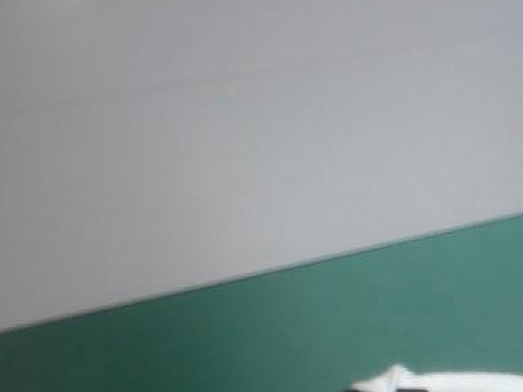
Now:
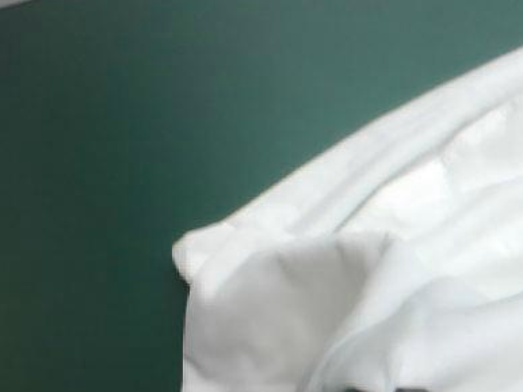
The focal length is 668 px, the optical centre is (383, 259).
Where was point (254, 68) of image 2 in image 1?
[289, 340]
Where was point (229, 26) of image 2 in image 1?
[277, 313]
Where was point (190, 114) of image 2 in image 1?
[244, 368]
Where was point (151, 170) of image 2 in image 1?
out of view
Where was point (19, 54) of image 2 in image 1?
[141, 327]
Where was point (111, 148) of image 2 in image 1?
[190, 388]
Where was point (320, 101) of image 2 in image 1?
[331, 362]
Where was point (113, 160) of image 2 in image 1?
out of view
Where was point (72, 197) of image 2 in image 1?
out of view
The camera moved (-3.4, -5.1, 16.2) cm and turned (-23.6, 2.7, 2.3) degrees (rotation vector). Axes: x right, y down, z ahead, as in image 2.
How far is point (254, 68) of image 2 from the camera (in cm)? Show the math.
In image 1: (289, 340)
Lens distortion: small
With the camera's turn undone = (289, 340) rotated by (23.6, -2.7, -2.3) degrees = (250, 63)
Parallax in y = 63 - 68 = -5 px, too small to triangulate
Depth ≈ 36.0 cm
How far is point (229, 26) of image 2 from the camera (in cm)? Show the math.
In image 1: (277, 313)
Lens distortion: small
With the camera's turn undone = (277, 313) rotated by (23.6, -2.7, -2.3) degrees = (234, 34)
Parallax in y = 34 - 26 = 8 px, too small to triangulate
Depth ≈ 36.9 cm
